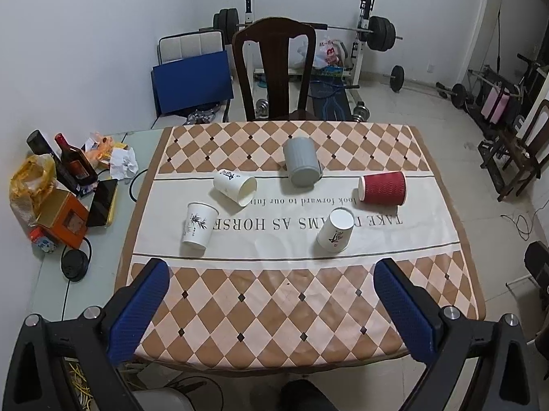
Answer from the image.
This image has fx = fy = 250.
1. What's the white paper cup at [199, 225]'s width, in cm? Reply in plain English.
The span of the white paper cup at [199, 225] from edge to edge is 6 centimetres.
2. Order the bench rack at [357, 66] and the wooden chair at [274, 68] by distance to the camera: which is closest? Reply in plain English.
Of the bench rack at [357, 66] and the wooden chair at [274, 68], nearest the camera position is the wooden chair.
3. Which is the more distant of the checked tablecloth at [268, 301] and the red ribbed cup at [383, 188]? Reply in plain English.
For the checked tablecloth at [268, 301] versus the red ribbed cup at [383, 188], the deeper object is the red ribbed cup.
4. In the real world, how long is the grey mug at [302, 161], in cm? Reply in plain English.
At full length, the grey mug at [302, 161] measures close to 13 centimetres.
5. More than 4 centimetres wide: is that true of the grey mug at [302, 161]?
yes
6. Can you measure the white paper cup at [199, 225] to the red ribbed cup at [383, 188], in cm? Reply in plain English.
The distance of the white paper cup at [199, 225] from the red ribbed cup at [383, 188] is about 41 centimetres.
